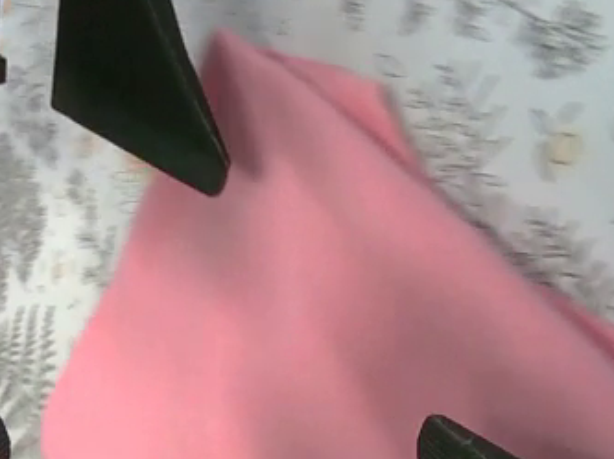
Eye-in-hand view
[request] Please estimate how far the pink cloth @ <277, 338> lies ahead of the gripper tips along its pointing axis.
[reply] ~2.5 in
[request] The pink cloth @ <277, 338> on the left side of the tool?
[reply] No
